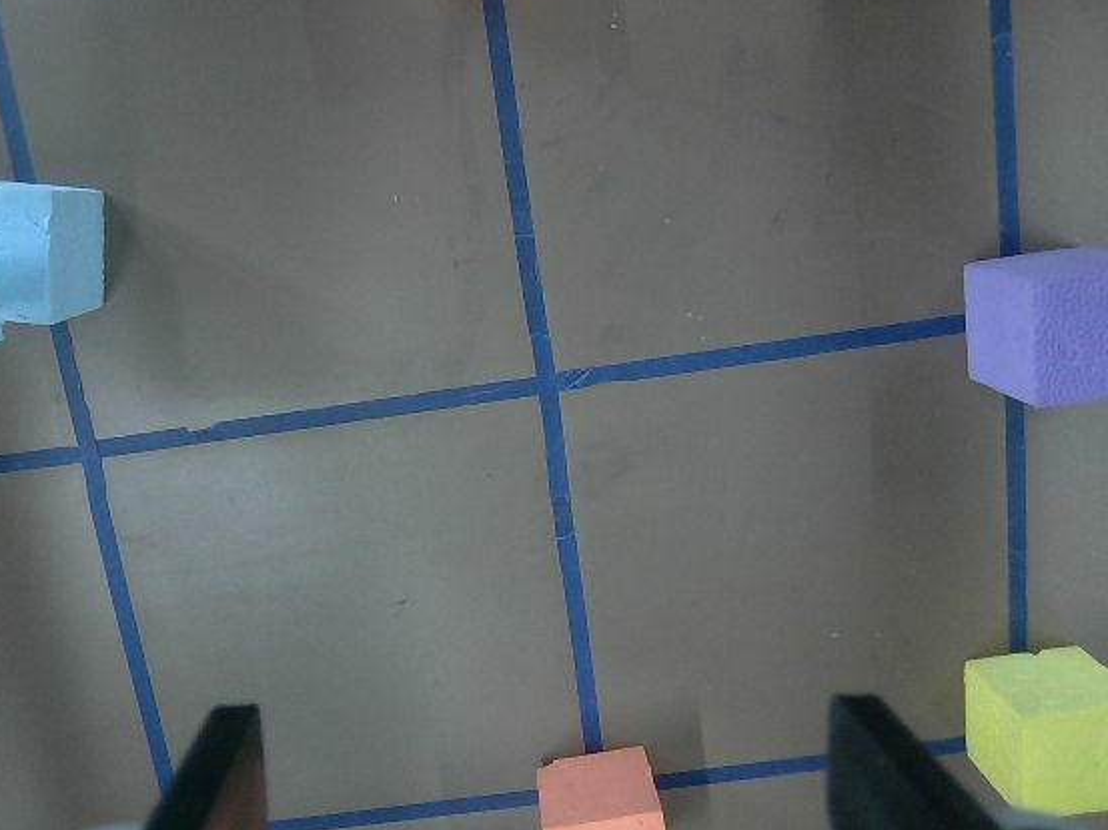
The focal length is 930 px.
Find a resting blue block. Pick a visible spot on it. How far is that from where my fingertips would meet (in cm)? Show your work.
Where the fingertips would meet: pixel (541, 727), depth ≈ 16.0 cm
Resting blue block: pixel (37, 233), depth ≈ 40.7 cm
Forward = object depth - fingertip depth = 40.7 - 16.0 = 24.7 cm
Right of the fingertips ≈ -20.5 cm
Down from the fingertips ≈ -12.4 cm
Total distance = √(forward² + right² + down²) = √(24.7² + (-20.5)² + (-12.4)²) = 34.4 cm
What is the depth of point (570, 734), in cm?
52.4
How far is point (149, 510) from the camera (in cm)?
50.0
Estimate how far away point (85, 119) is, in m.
0.457
